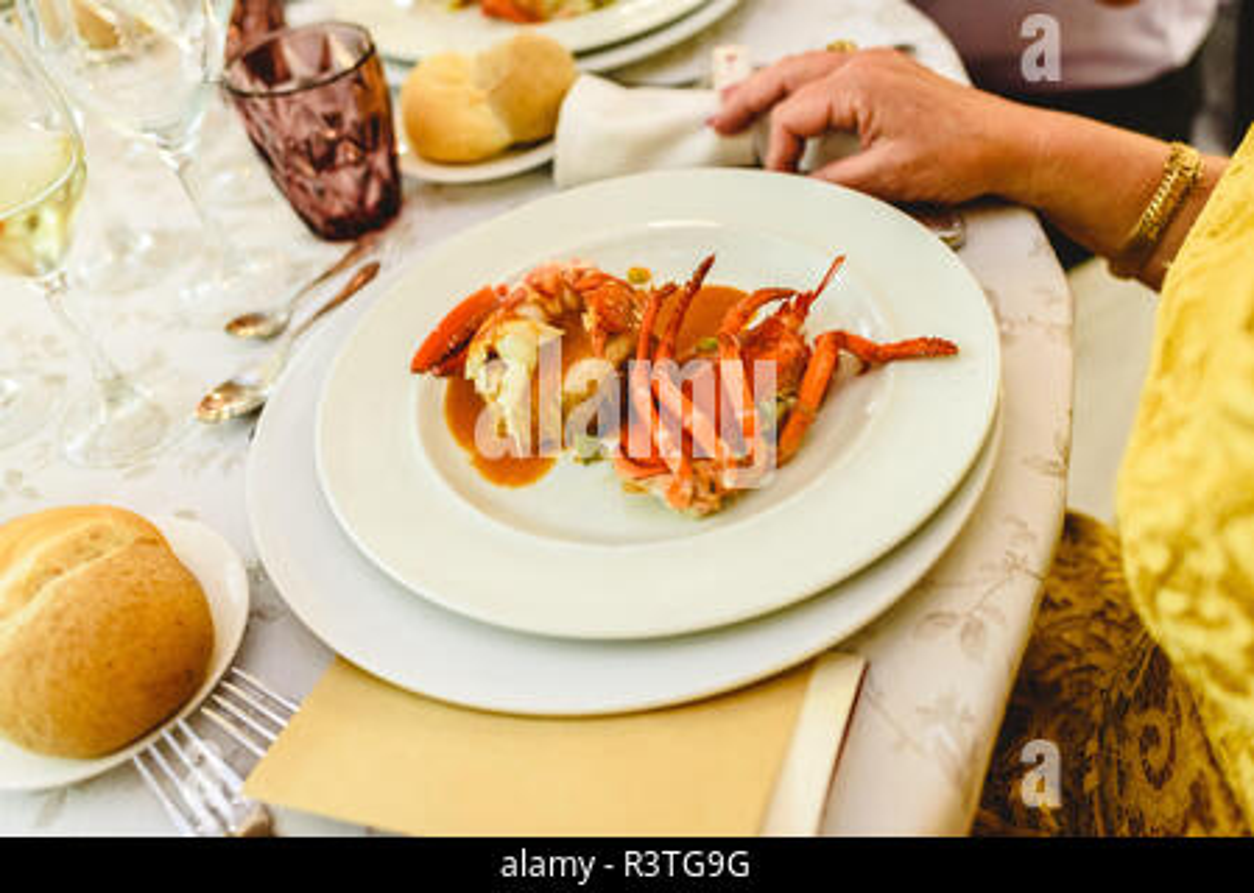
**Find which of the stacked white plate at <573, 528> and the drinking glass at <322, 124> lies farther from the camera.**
The drinking glass

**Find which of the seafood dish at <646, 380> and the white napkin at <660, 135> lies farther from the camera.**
The white napkin

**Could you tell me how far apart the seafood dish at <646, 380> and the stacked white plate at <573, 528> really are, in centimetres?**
~6.3 centimetres

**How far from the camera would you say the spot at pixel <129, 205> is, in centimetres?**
~75.7 centimetres

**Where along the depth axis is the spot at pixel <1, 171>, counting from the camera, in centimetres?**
~53.4 centimetres

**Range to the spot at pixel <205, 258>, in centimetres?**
~70.0 centimetres

